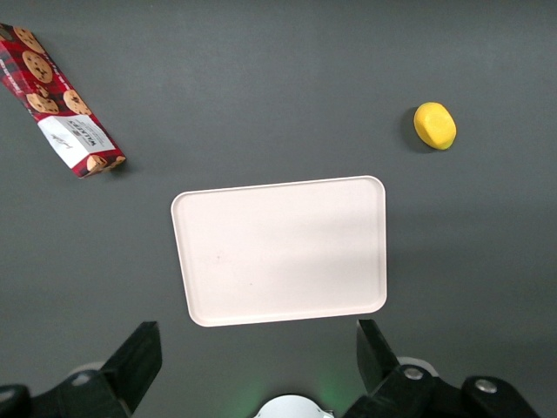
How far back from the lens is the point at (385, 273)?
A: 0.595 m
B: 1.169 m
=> A
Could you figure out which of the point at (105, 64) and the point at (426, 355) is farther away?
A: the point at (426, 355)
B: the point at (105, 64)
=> A
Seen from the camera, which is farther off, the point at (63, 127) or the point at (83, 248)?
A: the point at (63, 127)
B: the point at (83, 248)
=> B
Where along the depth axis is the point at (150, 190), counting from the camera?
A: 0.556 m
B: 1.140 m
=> A
